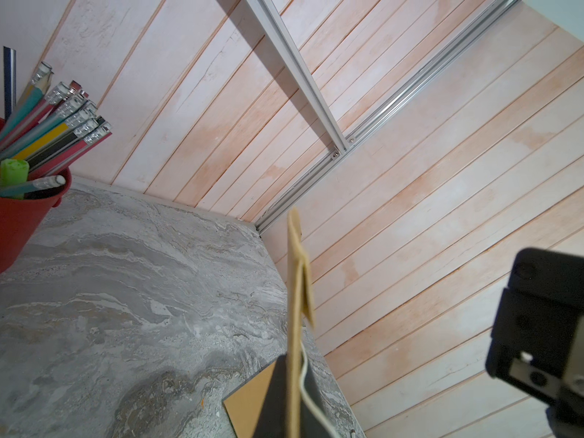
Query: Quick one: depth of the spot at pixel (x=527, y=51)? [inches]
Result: 24.9in, roughly.
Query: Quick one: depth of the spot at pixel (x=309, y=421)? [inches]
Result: 2.4in, roughly.
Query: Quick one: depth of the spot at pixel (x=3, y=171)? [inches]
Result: 7.1in, roughly.
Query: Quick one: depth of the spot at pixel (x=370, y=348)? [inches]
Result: 27.2in, roughly.
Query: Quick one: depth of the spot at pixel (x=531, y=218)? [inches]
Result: 23.1in, roughly.
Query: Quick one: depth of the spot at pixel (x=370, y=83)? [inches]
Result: 25.8in, roughly.
